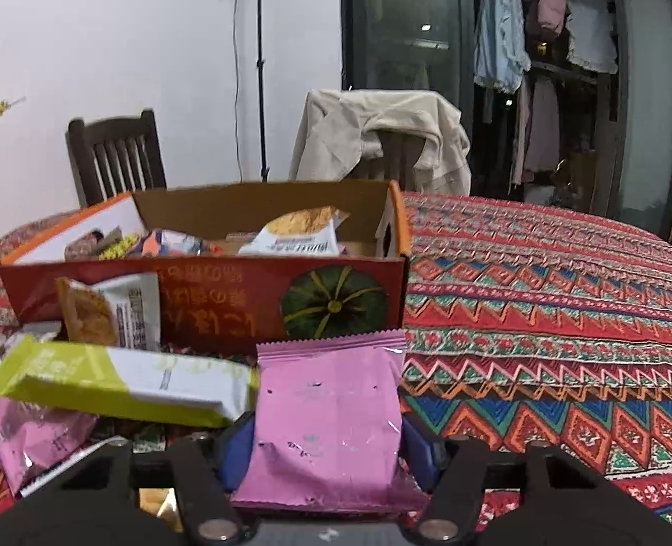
[INFO] front-most of the point at [277, 289], the point at [553, 472]: The point at [553, 472].
[INFO] the point at [387, 138] depth: 45.0 inches.
[INFO] sensor-to-point at [608, 236] distance: 20.5 inches.
[INFO] distant one of the point at [221, 158], the point at [79, 205]: The point at [221, 158].
[INFO] lens-to-point at [60, 269] distance: 8.2 inches.
[INFO] spatial distance the point at [553, 472] to the point at [60, 269]: 11.2 inches.
[INFO] 3D dist the point at [277, 289] to the point at [221, 158]: 62.7 inches.
